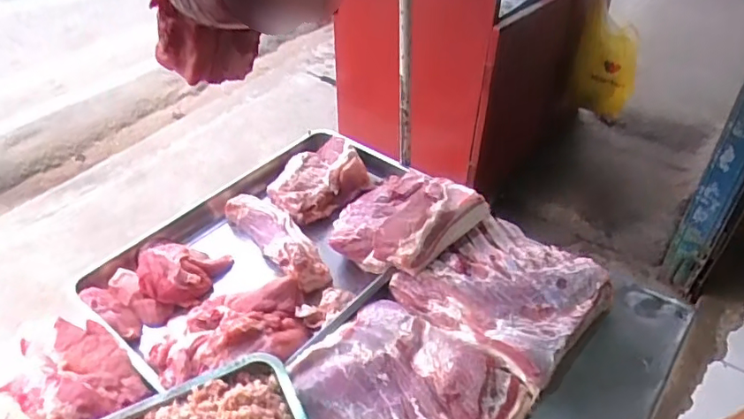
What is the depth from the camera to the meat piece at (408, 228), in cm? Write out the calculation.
Opposite edges: (361, 269), (465, 186)
Real size across the line of sight ≈ 22.3 cm
Size in pixels = sqrt((465 - 361)^2 + (269 - 186)^2) = 133 px
Focal length ≈ 540 px
Distance = focal length * real size / size in pixels = 540 * 22.3 / 133 = 90.5 cm
